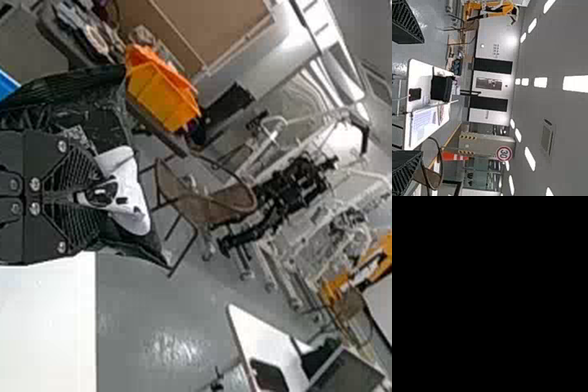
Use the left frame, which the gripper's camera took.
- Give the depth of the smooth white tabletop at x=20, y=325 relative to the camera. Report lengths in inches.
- It's roughly 16.1 in from the lens.
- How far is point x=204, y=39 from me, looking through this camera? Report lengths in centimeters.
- I'd say 356.6 cm.
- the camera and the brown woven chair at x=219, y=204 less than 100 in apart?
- Yes.
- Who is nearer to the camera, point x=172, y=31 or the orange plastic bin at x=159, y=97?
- I'd say the orange plastic bin at x=159, y=97.
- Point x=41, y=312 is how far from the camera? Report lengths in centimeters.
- 44.1 cm from the camera.
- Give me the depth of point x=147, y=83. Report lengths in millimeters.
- 1433 mm.
